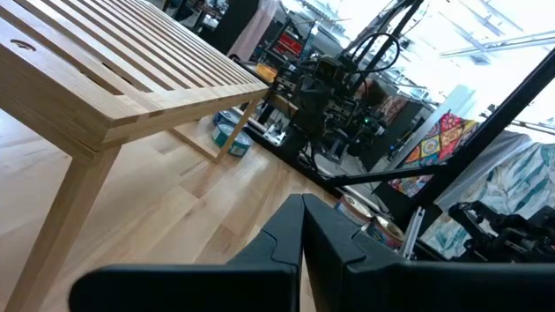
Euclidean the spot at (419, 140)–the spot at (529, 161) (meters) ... 2.6
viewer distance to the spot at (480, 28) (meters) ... 4.5
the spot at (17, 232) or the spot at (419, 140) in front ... spot at (17, 232)
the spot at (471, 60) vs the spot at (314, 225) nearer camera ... spot at (314, 225)
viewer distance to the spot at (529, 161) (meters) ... 2.8
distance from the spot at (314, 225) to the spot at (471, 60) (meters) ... 6.0
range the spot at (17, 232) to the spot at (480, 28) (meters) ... 5.8
